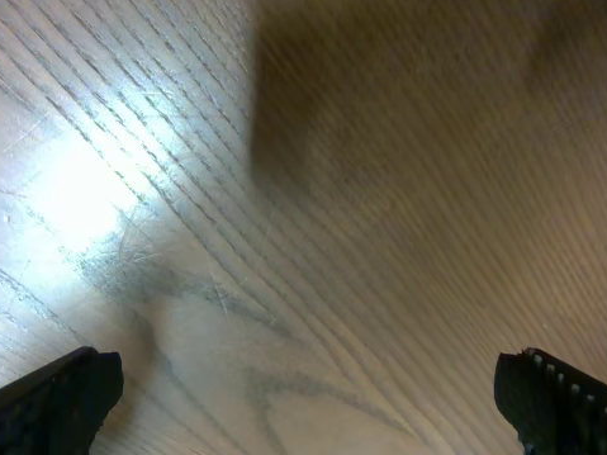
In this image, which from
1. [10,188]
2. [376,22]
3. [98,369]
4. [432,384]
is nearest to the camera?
[98,369]

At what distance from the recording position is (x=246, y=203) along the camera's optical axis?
0.172 m

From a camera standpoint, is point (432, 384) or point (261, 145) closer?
point (261, 145)

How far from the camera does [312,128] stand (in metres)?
0.160

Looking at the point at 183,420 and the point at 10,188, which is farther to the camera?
the point at 183,420

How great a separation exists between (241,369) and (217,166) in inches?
4.29

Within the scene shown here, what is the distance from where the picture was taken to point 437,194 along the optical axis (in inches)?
6.90

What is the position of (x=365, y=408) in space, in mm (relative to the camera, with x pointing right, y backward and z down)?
(35, -232, 103)

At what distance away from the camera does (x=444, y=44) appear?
0.149 meters

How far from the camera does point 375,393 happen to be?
0.226m

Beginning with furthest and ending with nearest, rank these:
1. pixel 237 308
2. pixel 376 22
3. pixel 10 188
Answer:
pixel 237 308 > pixel 10 188 > pixel 376 22

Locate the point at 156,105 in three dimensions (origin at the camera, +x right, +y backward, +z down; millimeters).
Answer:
(-54, -153, -45)

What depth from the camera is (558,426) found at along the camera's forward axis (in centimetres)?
7.9

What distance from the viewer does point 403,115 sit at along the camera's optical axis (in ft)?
0.523

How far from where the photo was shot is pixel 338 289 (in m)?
0.194

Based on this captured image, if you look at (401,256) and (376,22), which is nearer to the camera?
(376,22)

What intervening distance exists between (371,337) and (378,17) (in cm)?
14.5

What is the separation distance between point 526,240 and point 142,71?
0.177m

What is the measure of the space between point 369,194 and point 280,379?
0.112m

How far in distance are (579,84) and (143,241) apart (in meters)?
0.188

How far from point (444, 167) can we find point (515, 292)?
7.9cm

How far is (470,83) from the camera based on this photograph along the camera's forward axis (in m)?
0.155

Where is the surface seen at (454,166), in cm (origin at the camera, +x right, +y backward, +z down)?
(6.3, -17.0, -2.5)
